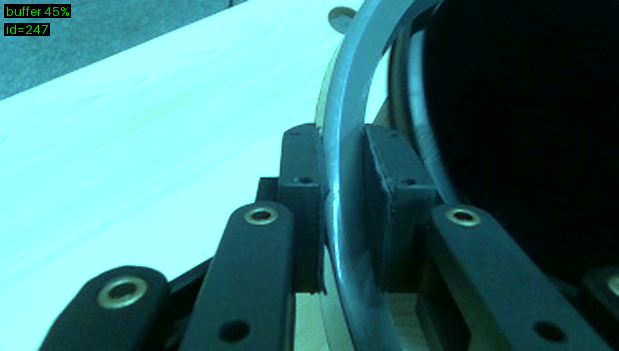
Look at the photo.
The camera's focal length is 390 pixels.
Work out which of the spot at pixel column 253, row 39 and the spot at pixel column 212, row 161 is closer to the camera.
The spot at pixel column 212, row 161.

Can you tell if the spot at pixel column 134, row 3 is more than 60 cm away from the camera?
Yep.

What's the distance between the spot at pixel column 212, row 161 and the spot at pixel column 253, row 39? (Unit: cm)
17.0 cm.

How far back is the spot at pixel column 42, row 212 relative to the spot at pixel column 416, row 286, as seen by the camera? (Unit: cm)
27.2 cm.

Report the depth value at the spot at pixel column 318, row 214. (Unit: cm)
8.3 cm.

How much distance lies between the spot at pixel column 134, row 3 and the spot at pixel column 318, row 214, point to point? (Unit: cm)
137.1 cm.

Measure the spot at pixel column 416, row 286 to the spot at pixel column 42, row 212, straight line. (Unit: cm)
38.0 cm.

